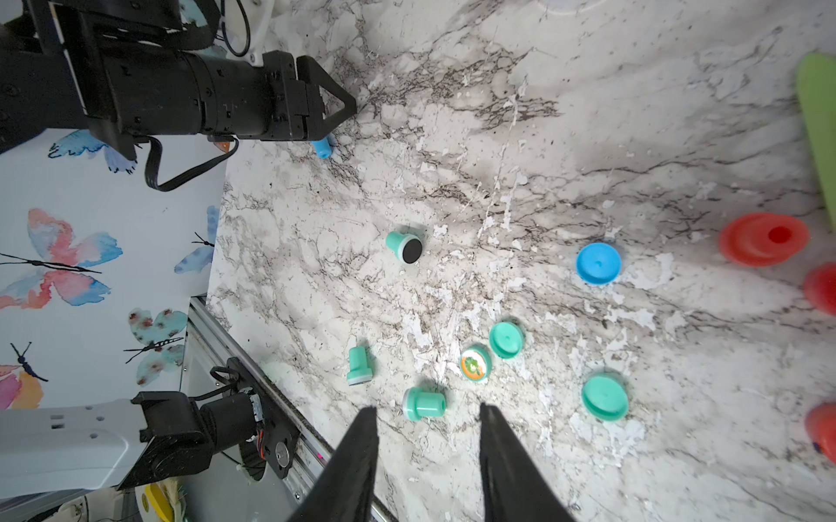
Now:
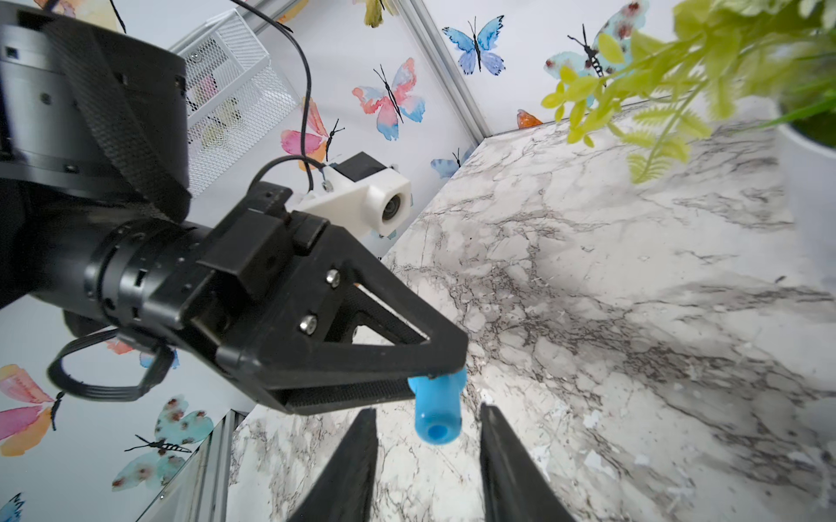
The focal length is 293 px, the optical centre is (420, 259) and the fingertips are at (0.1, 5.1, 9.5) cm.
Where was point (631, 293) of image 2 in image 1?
[430, 34]
